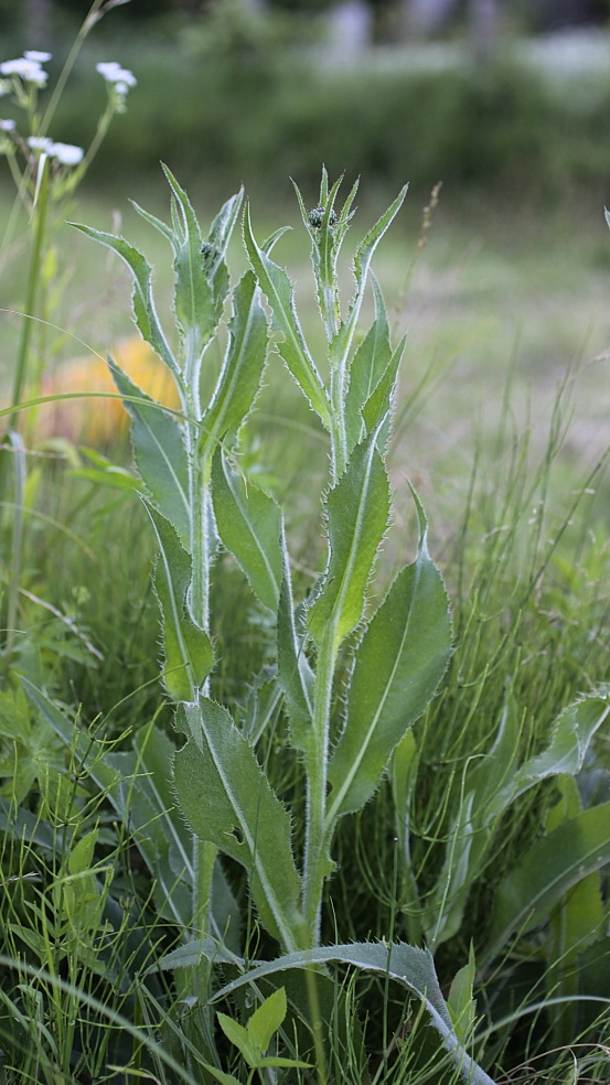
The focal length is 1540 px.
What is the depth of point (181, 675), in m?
0.829
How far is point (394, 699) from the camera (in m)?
0.845
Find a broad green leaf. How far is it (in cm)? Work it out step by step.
Pixel: (389, 677)
Edges: (330, 826), (423, 512)
Size in pixels = sqrt((423 - 330)^2 + (826 - 512)^2) = 327 px
Real size: about 18.0 cm
Depth = focal length * real size / size in pixels = 1540 * 18.0 / 327 = 84.8 cm
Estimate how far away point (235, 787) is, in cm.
81.5
